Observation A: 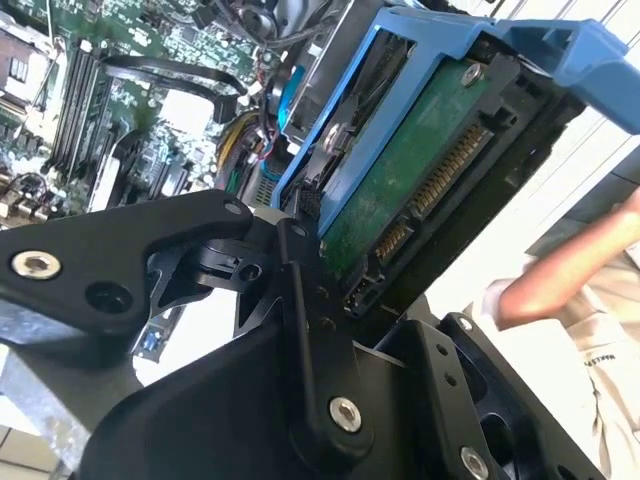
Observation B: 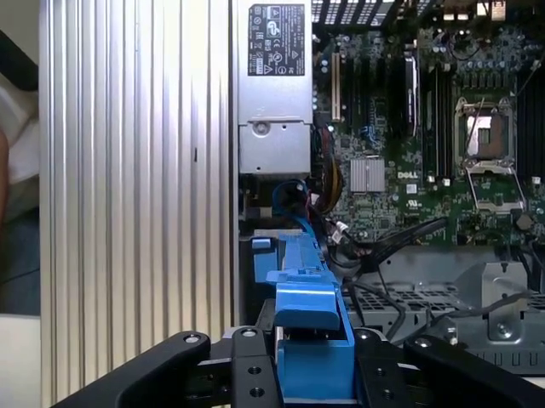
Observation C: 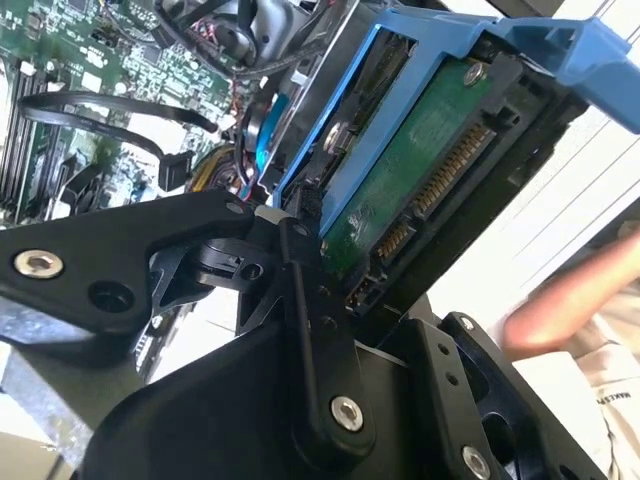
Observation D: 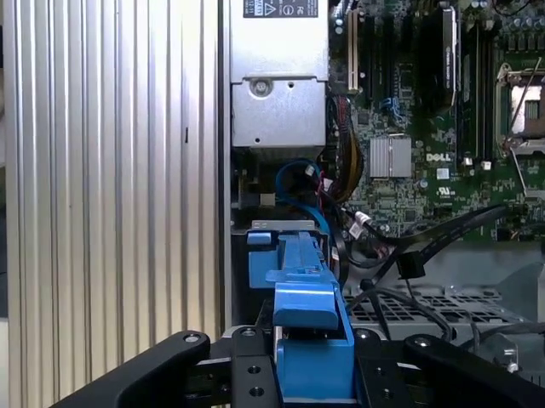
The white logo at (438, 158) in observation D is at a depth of 14.2 in.
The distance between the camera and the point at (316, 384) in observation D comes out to 4.0 in.
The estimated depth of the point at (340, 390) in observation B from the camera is 3.9 in.
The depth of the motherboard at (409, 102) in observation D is 14.2 in.
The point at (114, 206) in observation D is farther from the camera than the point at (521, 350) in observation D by 4.3 in.
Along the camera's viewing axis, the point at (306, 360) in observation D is 4.1 in out.
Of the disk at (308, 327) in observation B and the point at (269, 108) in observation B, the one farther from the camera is the point at (269, 108) in observation B.
